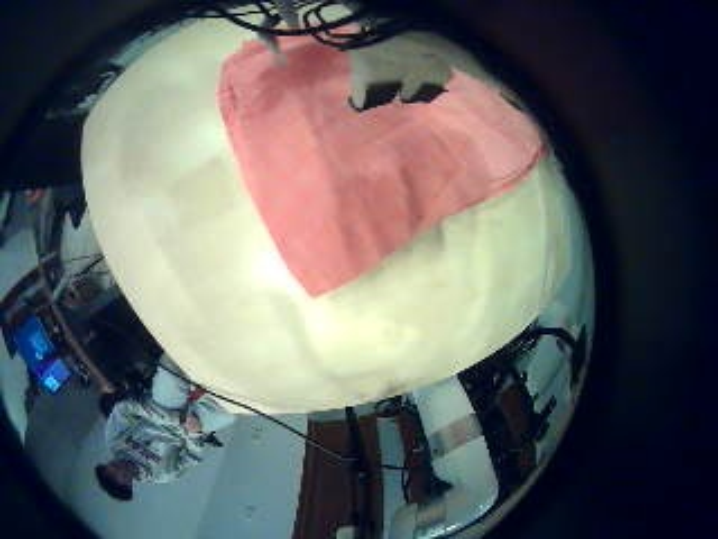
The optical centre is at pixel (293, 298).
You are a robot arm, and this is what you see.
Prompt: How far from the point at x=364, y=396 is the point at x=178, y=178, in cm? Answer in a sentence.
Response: Measured point to point, the point at x=178, y=178 and the point at x=364, y=396 are 36.2 cm apart.

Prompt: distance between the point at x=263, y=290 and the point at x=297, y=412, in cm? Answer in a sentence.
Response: Going straight from the point at x=263, y=290 to the point at x=297, y=412 covers 25.0 cm.

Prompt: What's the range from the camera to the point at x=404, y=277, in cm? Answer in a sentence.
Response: The point at x=404, y=277 has a depth from the camera of 13.4 cm.

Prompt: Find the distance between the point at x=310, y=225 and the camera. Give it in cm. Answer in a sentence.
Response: The point at x=310, y=225 appears at a camera distance of 10.3 cm.

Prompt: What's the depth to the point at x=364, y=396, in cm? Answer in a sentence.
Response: The camera sees the point at x=364, y=396 at a depth of 22.8 cm.

